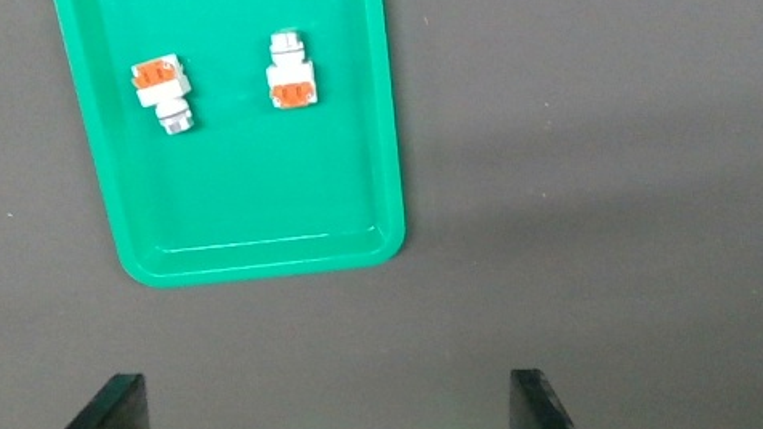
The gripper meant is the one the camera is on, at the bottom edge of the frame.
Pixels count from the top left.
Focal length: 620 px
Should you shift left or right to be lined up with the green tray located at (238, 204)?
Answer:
left
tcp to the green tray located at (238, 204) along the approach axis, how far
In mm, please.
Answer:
about 418 mm
